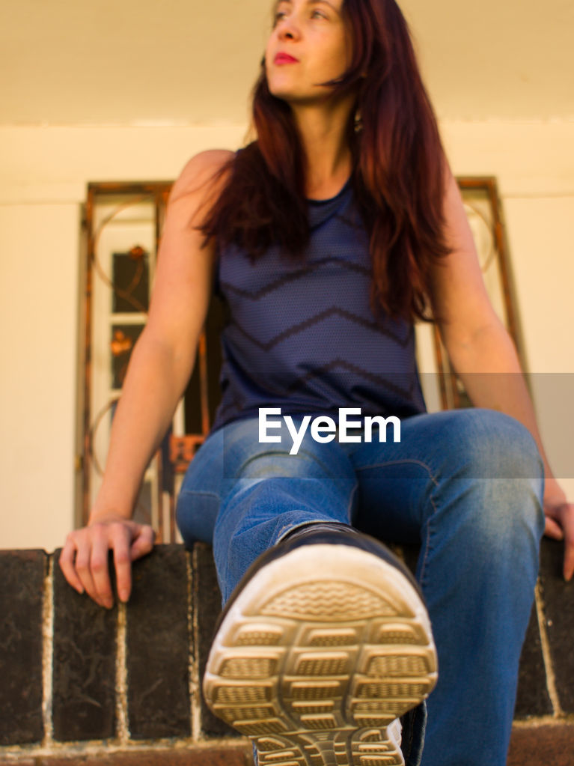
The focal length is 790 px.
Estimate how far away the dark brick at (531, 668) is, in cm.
120.2
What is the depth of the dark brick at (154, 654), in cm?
114.8
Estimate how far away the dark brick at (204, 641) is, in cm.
116.4
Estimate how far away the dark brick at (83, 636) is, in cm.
113.5
